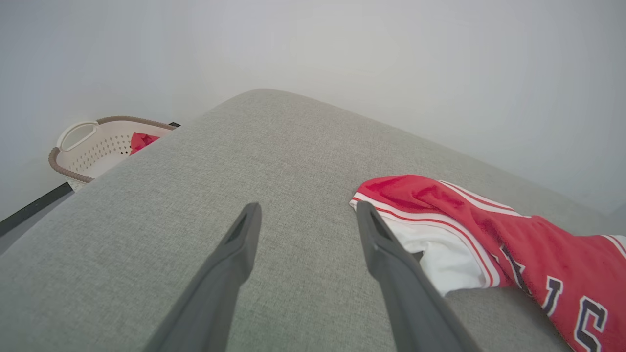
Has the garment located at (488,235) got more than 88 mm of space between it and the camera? yep
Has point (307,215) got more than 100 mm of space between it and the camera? yep
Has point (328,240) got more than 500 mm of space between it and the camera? nope
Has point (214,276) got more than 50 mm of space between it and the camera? yep
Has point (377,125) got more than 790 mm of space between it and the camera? nope
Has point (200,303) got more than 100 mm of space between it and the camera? nope
